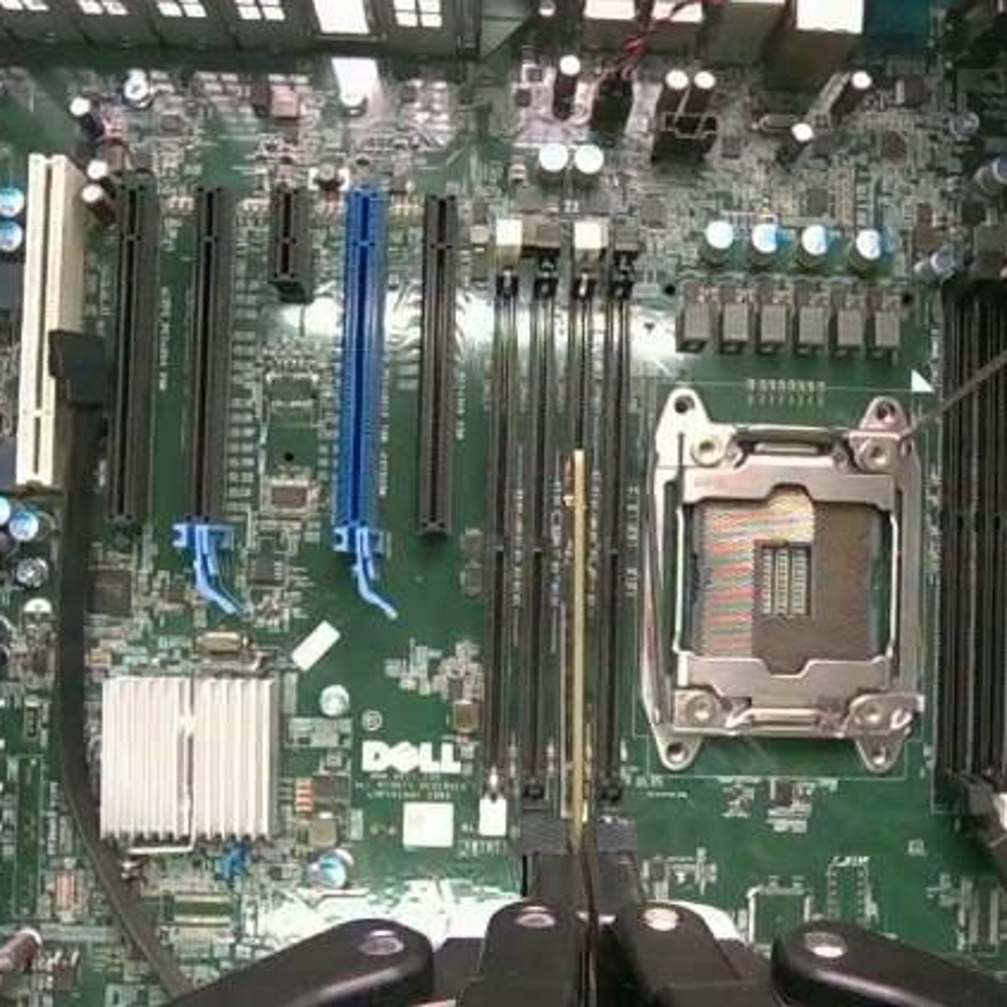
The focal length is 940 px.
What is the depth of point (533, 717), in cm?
25.2
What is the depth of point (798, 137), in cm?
25.0
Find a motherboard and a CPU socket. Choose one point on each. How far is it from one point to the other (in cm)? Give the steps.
Motherboard: at (519, 492), depth ≈ 25.5 cm
CPU socket: at (779, 612), depth ≈ 25.6 cm
Gap in the image plane ≈ 7.8 cm
Depth gap = 25.6 - 25.5 = 0.1 cm
Total distance = √(gap in the image plane² + depth gap²) = √(7.8² + 0.1²) = 7.8 cm
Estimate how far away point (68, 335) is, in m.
0.232
